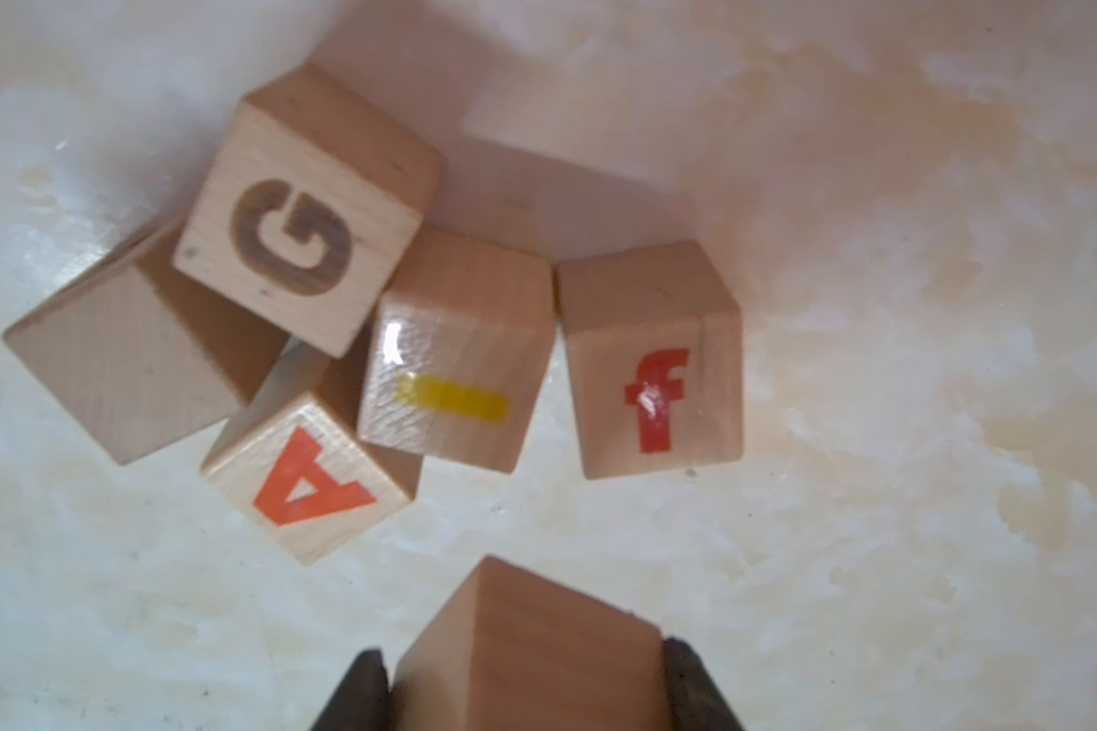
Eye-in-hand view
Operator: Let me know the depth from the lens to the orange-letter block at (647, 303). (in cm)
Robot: Approximately 11.0 cm.
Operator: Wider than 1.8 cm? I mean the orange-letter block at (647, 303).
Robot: Yep.
